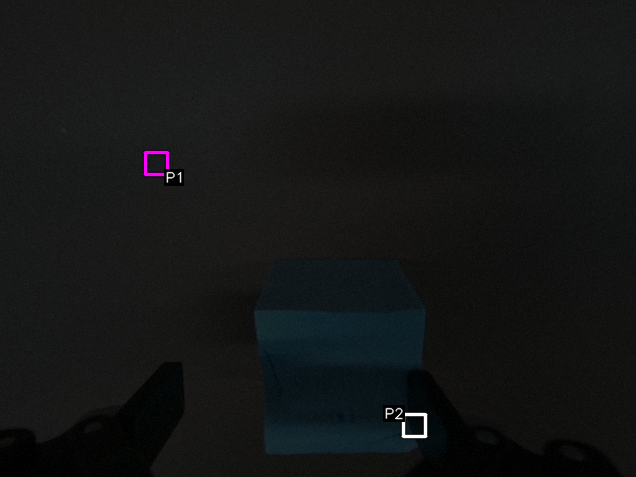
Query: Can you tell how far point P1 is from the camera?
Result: Somewhere near 175 millimetres.
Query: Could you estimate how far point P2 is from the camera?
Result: Depth: 140 millimetres.
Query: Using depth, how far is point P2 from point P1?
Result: About 155 millimetres, straight-line.
